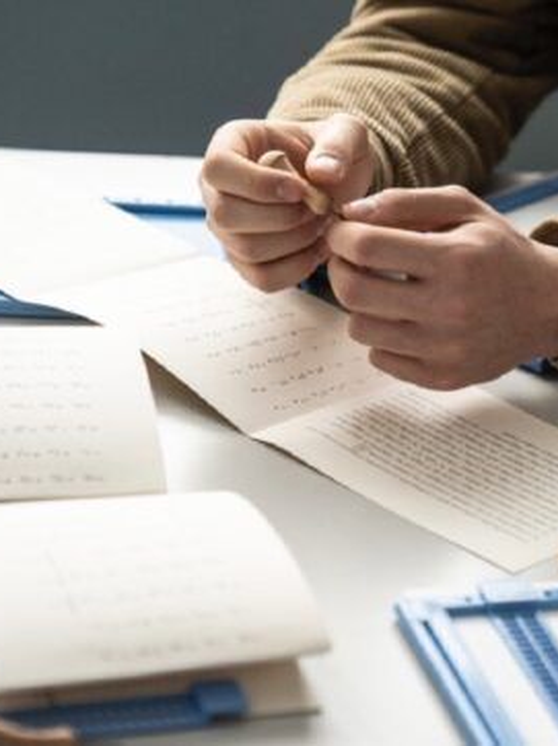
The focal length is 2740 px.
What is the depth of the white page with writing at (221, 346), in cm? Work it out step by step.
Edge pixels: (43, 300), (398, 383)
True size ≈ 15.7 cm
Size in pixels = √((398 − 43)² + (383 − 300)²) = 365 px
Distance = focal length × true size ÷ size in pixels = 2740 × 15.7 ÷ 365 = 117.9 cm
